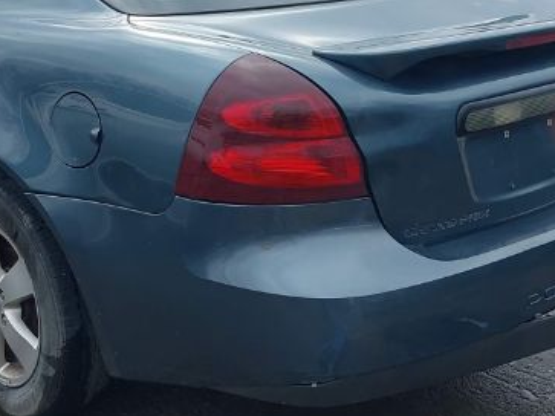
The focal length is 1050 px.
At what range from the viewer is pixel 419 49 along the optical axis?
95.3 inches

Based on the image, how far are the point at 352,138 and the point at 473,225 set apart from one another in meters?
0.42

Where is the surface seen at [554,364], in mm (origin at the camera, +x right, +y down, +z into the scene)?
(899, 508, 3503)

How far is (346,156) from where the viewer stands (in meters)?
2.33

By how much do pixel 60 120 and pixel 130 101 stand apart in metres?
0.24

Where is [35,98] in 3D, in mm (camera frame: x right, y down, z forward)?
(-618, -280, 2653)

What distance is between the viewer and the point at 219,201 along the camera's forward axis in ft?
7.66

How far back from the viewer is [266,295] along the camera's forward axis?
7.58ft

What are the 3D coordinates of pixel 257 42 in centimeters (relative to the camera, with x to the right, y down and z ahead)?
(-5, -39, 248)

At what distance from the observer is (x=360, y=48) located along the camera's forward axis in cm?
243

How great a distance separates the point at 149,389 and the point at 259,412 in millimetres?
357

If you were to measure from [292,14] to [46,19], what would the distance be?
0.65m

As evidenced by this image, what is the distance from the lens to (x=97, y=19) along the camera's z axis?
268 centimetres

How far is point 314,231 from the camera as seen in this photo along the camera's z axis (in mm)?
2350

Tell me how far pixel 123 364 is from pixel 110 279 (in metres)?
0.25

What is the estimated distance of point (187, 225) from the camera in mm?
2371

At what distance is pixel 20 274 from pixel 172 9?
83 cm

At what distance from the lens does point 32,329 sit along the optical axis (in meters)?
2.94

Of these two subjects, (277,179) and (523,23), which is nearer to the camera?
(277,179)
